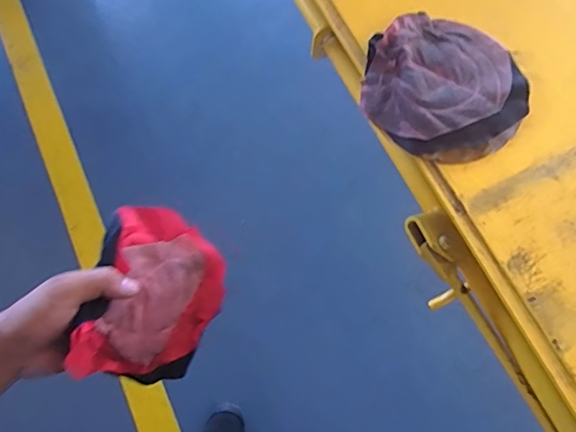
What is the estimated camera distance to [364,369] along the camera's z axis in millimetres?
1430

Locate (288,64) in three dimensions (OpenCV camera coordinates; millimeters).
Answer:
(4, -583, 1895)

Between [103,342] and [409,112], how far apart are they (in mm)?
357

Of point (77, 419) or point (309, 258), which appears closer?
point (77, 419)

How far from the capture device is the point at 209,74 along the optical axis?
201.5 cm

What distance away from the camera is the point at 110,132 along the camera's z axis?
206.2cm

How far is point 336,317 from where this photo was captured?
1.443 m

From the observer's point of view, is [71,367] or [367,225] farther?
[367,225]

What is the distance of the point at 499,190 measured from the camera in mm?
463

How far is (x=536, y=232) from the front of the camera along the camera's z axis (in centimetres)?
44.7

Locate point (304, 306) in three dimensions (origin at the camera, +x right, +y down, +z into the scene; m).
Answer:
(0.049, 0.267, 1.450)

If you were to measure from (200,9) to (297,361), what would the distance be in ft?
4.616

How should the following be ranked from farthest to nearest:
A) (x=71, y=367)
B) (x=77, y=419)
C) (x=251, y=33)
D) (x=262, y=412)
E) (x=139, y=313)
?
(x=251, y=33) → (x=262, y=412) → (x=77, y=419) → (x=139, y=313) → (x=71, y=367)

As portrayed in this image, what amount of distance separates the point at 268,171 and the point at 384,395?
2.832ft

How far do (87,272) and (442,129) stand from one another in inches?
13.57

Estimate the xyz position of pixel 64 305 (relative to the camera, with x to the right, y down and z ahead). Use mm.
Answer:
(-177, 71, 397)

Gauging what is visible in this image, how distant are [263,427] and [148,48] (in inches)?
59.75

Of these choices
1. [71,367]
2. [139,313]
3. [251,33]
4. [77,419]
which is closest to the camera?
[71,367]

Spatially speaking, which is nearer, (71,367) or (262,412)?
(71,367)

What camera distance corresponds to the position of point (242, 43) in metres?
1.953

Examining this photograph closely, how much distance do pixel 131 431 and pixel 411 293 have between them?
83.0cm

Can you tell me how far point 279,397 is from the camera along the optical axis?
1.413 m

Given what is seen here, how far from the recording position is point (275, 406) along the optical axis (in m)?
1.407
